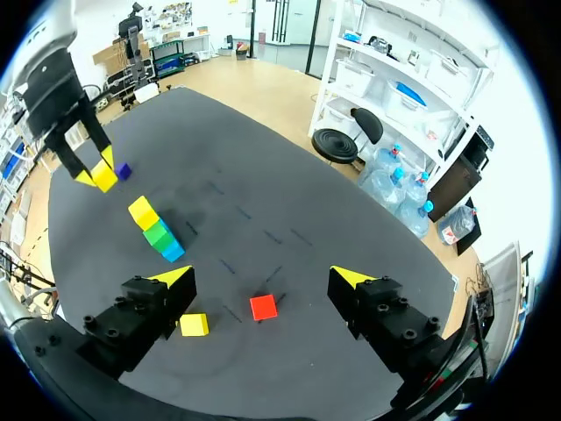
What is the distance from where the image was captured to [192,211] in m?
0.308

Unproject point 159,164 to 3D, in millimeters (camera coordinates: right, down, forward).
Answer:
(-246, -90, 364)

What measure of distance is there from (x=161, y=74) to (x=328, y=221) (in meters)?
3.993

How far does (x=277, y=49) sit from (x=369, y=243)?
3.877 meters

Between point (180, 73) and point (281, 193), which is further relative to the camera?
point (180, 73)

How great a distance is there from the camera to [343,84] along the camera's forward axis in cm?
109.0

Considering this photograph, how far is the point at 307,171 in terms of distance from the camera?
380 mm

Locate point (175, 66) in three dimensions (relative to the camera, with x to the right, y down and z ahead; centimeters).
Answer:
(-187.5, -279.6, 261.7)

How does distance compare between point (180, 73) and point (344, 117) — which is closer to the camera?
point (344, 117)

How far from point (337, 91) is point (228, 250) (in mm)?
1396

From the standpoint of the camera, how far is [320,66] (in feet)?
8.171

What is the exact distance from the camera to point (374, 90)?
4.018ft

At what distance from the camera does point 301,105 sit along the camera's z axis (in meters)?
2.000

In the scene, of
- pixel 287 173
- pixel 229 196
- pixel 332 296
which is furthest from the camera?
pixel 287 173

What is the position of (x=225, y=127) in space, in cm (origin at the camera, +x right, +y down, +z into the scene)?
(-11.1, -20.0, 44.7)

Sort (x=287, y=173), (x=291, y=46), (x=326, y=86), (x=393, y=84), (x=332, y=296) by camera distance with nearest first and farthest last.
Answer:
(x=332, y=296) < (x=287, y=173) < (x=393, y=84) < (x=326, y=86) < (x=291, y=46)

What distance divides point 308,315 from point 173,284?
225 millimetres

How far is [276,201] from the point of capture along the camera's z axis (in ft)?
1.095

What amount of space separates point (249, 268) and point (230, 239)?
0.057 metres

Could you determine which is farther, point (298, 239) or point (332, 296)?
point (298, 239)

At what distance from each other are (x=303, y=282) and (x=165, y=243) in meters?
0.210

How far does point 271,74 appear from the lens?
2576 millimetres

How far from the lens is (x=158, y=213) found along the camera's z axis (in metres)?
0.299
